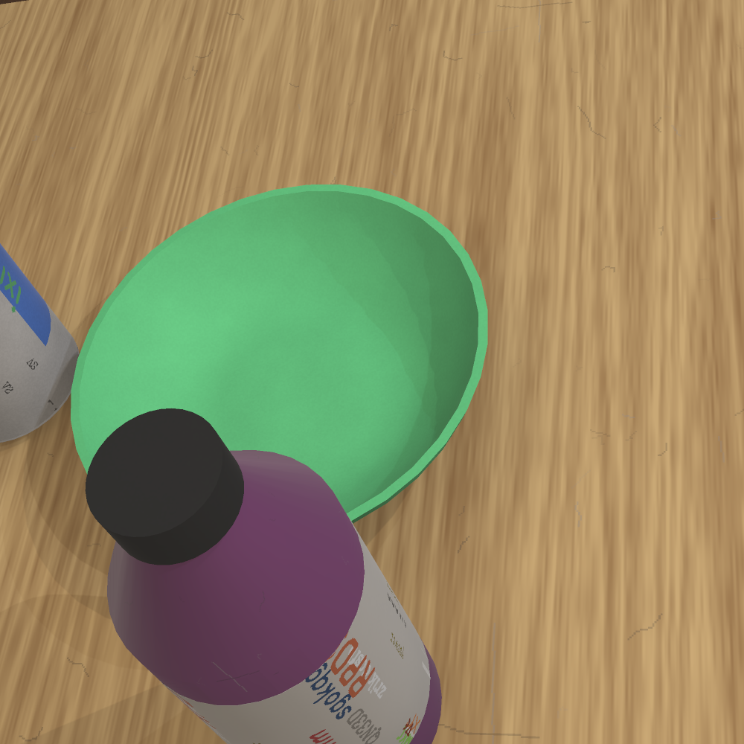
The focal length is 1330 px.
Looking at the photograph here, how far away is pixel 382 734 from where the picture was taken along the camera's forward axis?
1.113 ft

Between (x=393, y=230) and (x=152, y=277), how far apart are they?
0.09 meters

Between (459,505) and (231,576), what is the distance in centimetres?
14.1

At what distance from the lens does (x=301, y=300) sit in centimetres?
46.3

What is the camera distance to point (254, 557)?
0.28 metres

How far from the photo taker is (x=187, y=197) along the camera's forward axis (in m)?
0.52

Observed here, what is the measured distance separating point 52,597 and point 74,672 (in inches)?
1.15

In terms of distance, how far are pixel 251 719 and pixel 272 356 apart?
17.1 centimetres

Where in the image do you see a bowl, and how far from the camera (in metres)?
(297, 337), 0.456 metres

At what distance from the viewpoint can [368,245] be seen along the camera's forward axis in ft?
1.49

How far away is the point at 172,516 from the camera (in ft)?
0.86

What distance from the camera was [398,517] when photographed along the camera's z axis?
1.349ft

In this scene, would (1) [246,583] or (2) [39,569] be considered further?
(2) [39,569]

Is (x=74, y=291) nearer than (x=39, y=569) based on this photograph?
No

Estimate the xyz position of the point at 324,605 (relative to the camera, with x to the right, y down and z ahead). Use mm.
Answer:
(-10, 51, 290)

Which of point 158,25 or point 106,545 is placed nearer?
point 106,545

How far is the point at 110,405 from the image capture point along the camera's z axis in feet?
1.44

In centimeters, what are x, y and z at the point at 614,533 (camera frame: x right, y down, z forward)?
(7.1, 4.7, 38.9)
